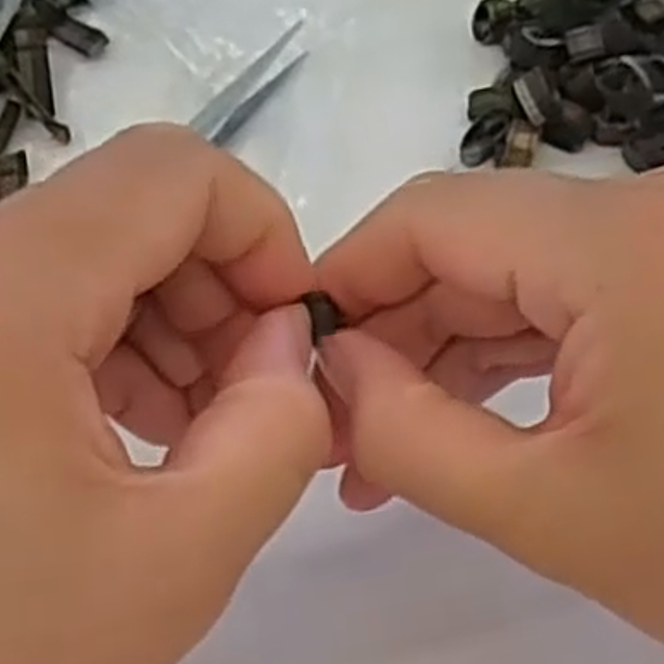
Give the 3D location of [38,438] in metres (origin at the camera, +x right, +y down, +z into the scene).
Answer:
(-0.046, 0.017, 0.182)

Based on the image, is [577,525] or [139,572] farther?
[577,525]

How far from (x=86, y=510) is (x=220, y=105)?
0.690 ft

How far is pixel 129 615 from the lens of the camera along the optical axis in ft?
0.608

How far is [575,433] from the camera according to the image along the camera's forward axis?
0.691ft

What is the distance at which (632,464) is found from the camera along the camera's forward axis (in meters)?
0.203

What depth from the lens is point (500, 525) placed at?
219 millimetres

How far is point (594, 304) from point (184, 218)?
0.074 m

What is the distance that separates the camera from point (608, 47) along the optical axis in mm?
359

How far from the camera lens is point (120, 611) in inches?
7.26

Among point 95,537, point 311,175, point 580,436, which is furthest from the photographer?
point 311,175

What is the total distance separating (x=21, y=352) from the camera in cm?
18.1

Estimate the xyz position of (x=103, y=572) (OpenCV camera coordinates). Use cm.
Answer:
(-3.6, 3.8, 18.3)

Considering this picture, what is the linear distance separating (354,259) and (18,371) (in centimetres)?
8.3

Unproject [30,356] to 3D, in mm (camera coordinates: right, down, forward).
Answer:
(-47, 4, 182)

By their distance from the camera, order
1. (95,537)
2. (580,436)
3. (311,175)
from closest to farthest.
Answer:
(95,537), (580,436), (311,175)

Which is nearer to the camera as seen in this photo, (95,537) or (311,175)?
(95,537)

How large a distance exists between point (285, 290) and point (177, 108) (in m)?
0.148

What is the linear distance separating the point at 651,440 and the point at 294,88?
0.698 ft

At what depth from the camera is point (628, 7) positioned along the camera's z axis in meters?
0.364

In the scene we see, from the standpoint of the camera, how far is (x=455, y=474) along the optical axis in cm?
22.2
